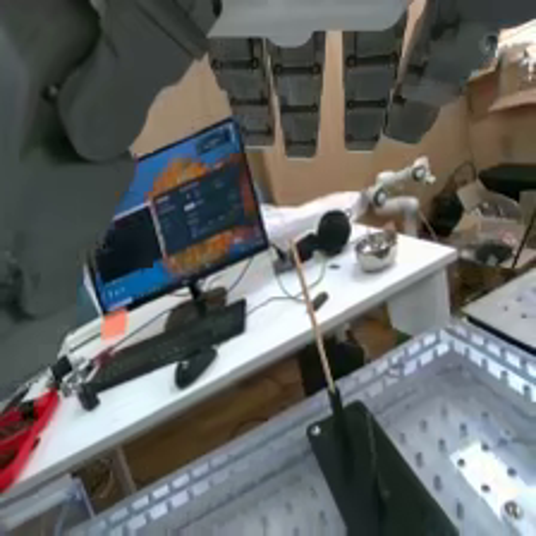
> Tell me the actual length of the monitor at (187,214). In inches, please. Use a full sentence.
At full length, the monitor at (187,214) measures close to 20 inches.
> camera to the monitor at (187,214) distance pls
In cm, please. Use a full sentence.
The range from the camera to the monitor at (187,214) is 101 centimetres.
